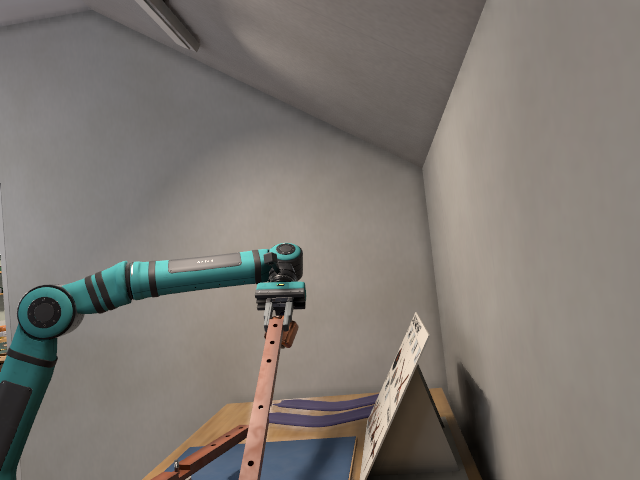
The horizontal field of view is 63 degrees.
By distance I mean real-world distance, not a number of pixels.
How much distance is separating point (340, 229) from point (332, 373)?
0.462 meters

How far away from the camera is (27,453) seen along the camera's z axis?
5.886 feet

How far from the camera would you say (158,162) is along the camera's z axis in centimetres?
177.7

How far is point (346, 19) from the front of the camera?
83.7 centimetres

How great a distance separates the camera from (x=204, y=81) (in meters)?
1.768

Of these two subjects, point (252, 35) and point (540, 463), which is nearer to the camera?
point (540, 463)

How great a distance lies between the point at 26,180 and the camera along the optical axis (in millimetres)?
1836

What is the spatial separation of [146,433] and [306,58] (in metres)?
1.322

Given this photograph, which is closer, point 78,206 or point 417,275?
point 417,275

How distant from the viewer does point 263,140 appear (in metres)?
1.734

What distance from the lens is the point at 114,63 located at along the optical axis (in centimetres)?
181.3

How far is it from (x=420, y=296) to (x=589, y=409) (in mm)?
1243

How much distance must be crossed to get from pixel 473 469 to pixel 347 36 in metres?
0.812

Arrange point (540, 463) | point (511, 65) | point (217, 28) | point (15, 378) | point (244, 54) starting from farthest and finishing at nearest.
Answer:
point (244, 54)
point (217, 28)
point (15, 378)
point (540, 463)
point (511, 65)

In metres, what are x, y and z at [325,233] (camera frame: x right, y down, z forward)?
(0.018, -0.021, 1.695)

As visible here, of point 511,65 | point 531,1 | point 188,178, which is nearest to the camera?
point 531,1

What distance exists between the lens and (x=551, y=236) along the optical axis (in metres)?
0.457

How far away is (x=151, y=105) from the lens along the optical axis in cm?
178.9

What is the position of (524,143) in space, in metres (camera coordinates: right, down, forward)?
(0.198, -0.094, 0.507)

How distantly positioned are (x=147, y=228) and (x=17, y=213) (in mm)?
485

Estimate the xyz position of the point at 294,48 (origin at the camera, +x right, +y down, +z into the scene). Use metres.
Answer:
(-0.054, -0.409, 1.117)

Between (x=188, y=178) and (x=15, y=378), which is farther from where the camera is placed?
(x=188, y=178)

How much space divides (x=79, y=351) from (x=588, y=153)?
1.800m
